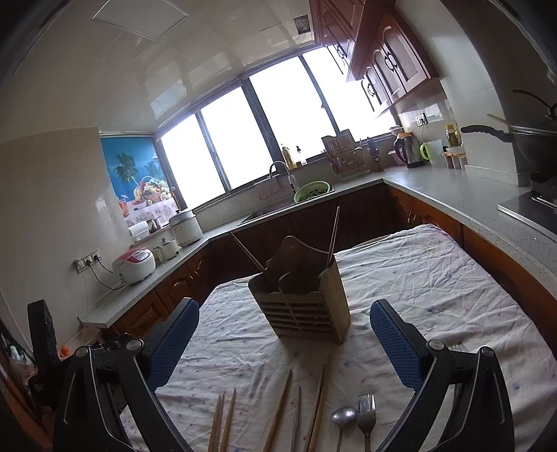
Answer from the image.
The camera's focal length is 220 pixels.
1. Estimate the camera's range to the spoon at column 345, row 414. (Unit: centimeters) Roughly is fine. Don't use digits.
Twenty centimetres
2. Does the wooden slatted utensil holder have a width larger than 28 centimetres? Answer yes or no.
No
3. Out of the wooden slatted utensil holder and the kettle at column 407, row 148, which one is the farther away?
The kettle
